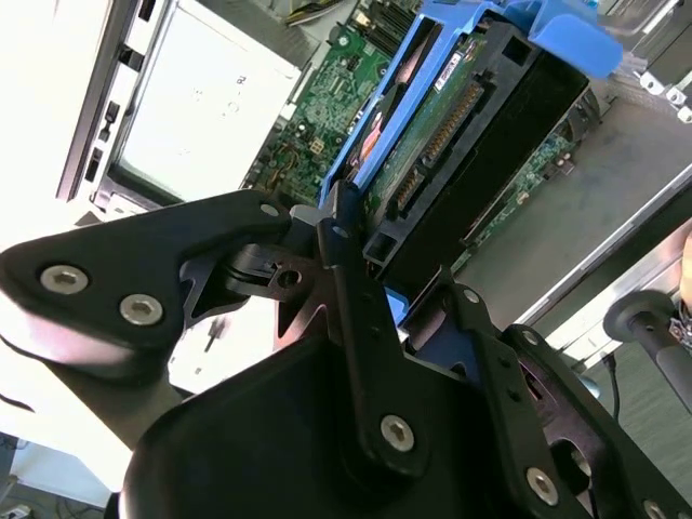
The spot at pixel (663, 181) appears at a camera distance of 0.29 meters.
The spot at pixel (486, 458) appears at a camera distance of 0.08 meters.
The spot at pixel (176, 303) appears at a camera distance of 0.07 meters.
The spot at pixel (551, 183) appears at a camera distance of 0.42 meters.
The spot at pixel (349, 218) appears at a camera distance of 0.14 meters.
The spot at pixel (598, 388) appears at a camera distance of 0.58 meters.
